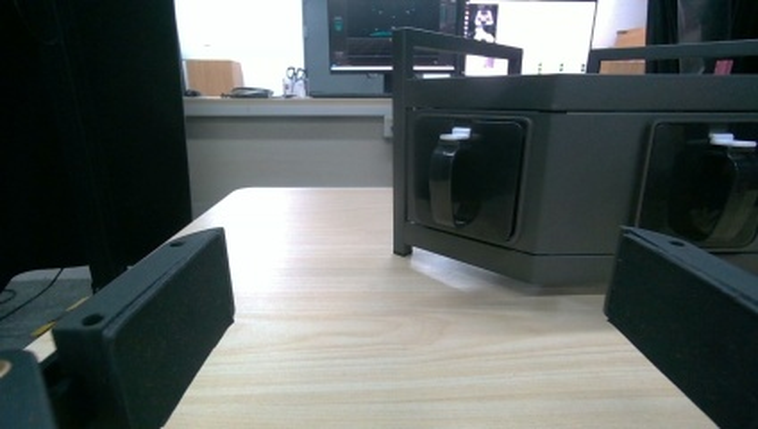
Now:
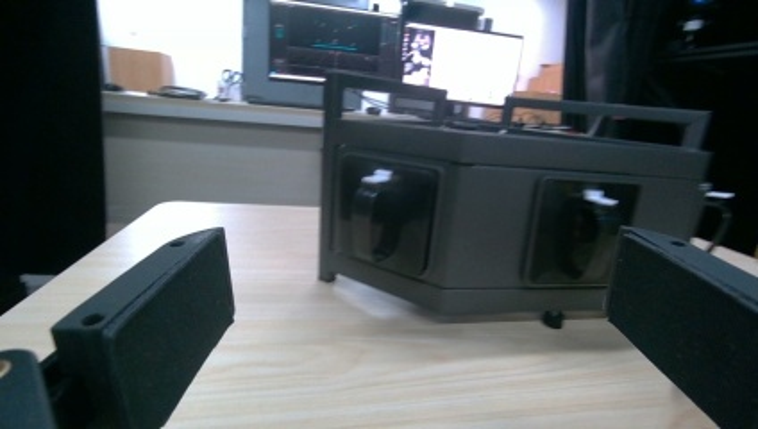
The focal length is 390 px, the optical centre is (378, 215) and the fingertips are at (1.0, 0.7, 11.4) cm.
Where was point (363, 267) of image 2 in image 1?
[442, 236]
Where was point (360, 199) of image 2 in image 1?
[437, 159]
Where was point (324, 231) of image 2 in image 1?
[397, 203]
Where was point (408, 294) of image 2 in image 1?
[493, 263]
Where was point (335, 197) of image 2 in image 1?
[408, 163]
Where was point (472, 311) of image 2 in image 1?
[568, 281]
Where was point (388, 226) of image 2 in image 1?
[469, 189]
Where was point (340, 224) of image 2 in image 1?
[415, 192]
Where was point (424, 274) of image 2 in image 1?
[512, 240]
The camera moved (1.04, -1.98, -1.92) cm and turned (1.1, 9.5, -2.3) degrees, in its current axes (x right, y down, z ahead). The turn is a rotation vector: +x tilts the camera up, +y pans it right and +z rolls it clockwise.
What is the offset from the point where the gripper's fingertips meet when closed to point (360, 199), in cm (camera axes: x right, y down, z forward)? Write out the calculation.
In image 1: (437, 159)
Lens distortion: small
With the camera's turn undone = (437, 159) rotated by (-1.1, -9.5, 2.3) degrees = (374, 168)
Parallax in y = 168 − 199 = -31 px
Pixels from centre = 168 − 215 = -47 px
Depth = (focal length × move down − pixels from centre × move ahead) ÷ parallax = (390 × (-1.98) − (-47) × (-1.92)) ÷ (-31) = (-772.2 − 90.24) ÷ (-31) = -862.44 ÷ (-31) = 27.8 cm
Right of the camera = (x − centre x) × depth ÷ focal length = (360 − 378) × 27.8 ÷ 390 = -1.3 cm
Down from the camera = (y − centre y) × depth ÷ focal length = (199 − 215) × 27.8 ÷ 390 = -1.1 cm
From the fingertips = (right, down, depth) − fingertips = (-1.3, -1.1, 27.8) − (1.0, 0.7, 11.4) = (-2.3, -1.8, 16.4) cm
Between the fingers? no
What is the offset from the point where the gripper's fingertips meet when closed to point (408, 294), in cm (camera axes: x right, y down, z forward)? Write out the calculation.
In image 1: (493, 263)
Lens distortion: small
With the camera's turn undone = (493, 263) rotated by (-1.1, -9.5, 2.3) degrees = (424, 272)
Parallax in y = 272 − 294 = -22 px
Pixels from centre = 272 − 215 = 57 px
Depth = (focal length × move down − pixels from centre × move ahead) ÷ parallax = (390 × (-1.98) − 57 × (-1.92)) ÷ (-22) = (-772.2 − (-109.44)) ÷ (-22) = -662.76 ÷ (-22) = 30.1 cm
Right of the camera = (x − centre x) × depth ÷ focal length = (408 − 378) × 30.1 ÷ 390 = 2.3 cm
Down from the camera = (y − centre y) × depth ÷ focal length = (294 − 215) × 30.1 ÷ 390 = 6.1 cm
From the fingertips = (right, down, depth) − fingertips = (2.3, 6.1, 30.1) − (1.0, 0.7, 11.4) = (1.3, 5.4, 18.7) cm
Between the fingers? no
